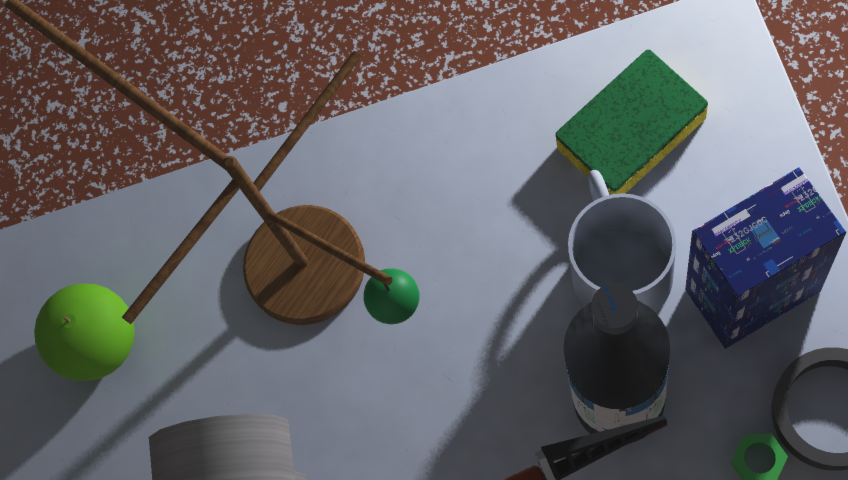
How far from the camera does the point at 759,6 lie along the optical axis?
7.598 feet

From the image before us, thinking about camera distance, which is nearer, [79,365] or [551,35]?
[79,365]

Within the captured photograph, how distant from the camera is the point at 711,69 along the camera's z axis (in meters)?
1.33

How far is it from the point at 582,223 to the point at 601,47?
204 mm

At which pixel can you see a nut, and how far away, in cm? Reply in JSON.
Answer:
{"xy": [759, 442], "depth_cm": 120.6}

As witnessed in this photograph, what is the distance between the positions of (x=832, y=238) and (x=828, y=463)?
0.20m

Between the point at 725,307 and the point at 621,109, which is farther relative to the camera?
the point at 621,109

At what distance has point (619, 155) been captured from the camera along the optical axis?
128.0 centimetres

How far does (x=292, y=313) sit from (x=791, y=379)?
423 mm

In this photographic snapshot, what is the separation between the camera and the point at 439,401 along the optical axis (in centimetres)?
127.1

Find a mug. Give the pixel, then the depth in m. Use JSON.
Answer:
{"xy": [622, 246], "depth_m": 1.287}

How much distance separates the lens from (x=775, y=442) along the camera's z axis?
1204 mm

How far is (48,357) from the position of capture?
4.146 ft

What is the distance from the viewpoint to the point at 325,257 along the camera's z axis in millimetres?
1309

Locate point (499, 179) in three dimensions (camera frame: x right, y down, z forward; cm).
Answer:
(6.7, -5.3, 132.4)

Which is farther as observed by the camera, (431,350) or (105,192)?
(105,192)

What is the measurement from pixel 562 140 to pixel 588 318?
28.0 centimetres

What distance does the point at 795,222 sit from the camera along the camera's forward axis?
110.8 centimetres

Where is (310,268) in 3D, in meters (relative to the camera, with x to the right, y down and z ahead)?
(-0.099, 0.025, 1.308)
